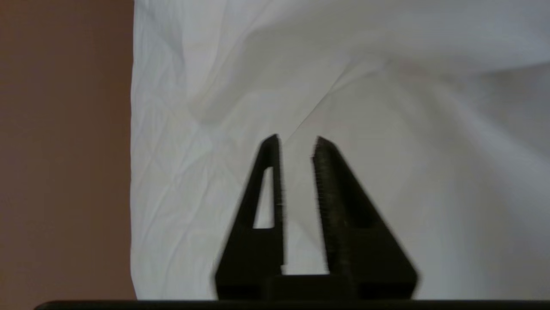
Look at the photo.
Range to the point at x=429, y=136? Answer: It's roughly 20.8 centimeters from the lens.
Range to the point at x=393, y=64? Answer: It's roughly 24.2 centimeters from the lens.
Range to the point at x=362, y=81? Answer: It's roughly 26.8 centimeters from the lens.
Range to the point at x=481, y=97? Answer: It's roughly 18.8 centimeters from the lens.
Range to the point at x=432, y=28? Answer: It's roughly 22.0 centimeters from the lens.
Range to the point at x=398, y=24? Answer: It's roughly 24.4 centimeters from the lens.
